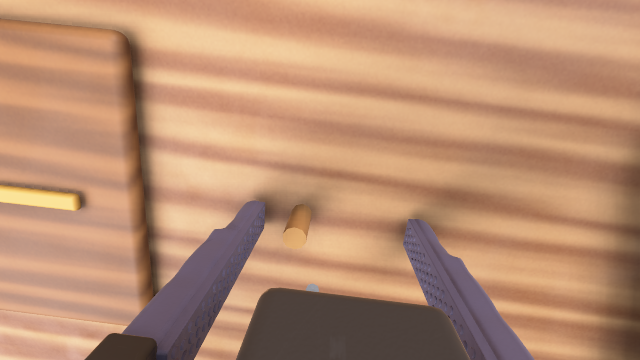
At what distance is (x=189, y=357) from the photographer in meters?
0.083

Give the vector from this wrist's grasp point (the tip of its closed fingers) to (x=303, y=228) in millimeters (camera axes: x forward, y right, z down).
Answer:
(-24, -17, -1)

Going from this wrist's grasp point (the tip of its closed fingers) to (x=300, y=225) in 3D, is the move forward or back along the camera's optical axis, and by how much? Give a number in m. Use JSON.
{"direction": "back", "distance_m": 0.023}

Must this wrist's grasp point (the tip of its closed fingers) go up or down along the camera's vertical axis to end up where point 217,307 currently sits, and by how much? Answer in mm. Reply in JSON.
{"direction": "down", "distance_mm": 19}

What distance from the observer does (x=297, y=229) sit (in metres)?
0.140

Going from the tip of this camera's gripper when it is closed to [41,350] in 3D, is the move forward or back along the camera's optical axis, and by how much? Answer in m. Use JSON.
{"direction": "forward", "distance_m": 0.050}

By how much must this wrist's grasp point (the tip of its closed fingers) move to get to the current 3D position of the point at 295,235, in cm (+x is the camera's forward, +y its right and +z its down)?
(-2.6, -2.0, 0.2)

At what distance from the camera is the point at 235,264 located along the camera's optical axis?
0.390ft

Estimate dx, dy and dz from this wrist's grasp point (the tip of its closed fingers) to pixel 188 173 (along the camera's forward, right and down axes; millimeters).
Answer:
(0, -84, -29)

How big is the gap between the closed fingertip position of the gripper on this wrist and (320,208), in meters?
0.012

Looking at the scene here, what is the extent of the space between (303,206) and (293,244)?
29 millimetres

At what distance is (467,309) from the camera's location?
0.095 m

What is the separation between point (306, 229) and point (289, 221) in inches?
0.41

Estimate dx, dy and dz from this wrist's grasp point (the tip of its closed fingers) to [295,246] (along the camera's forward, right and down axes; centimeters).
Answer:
(-2.4, -2.1, 0.8)

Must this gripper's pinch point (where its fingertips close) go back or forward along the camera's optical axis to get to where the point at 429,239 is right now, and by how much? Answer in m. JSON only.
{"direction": "back", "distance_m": 0.027}

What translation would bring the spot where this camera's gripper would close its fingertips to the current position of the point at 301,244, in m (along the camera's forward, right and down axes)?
(-0.024, -0.018, 0.007)

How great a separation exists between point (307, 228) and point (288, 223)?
0.010 meters

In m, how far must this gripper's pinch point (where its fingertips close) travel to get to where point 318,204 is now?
0.014

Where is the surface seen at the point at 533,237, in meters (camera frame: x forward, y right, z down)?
(0.166, 0.122, 0.033)

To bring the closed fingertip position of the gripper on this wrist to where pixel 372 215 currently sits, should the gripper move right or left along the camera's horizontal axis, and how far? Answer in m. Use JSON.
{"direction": "right", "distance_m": 0.022}
